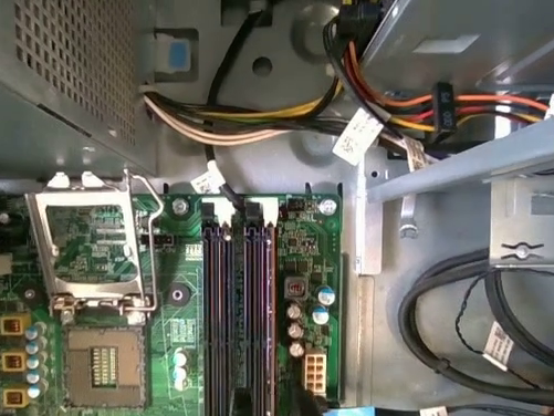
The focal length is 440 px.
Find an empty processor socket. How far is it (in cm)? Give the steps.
Position in the image: (101, 363)
Edge pixels: (66, 367), (144, 367)
Apparent size = 144 - 66 = 78 px
Physical size ≈ 3.9 cm
Depth = focal length * physical size / apparent size = 440 * 3.9 / 78 = 22.0 cm
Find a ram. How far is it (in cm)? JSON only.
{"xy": [269, 329], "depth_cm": 20.7}
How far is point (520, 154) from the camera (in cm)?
9.2
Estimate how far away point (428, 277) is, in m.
0.224
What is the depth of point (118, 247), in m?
0.215
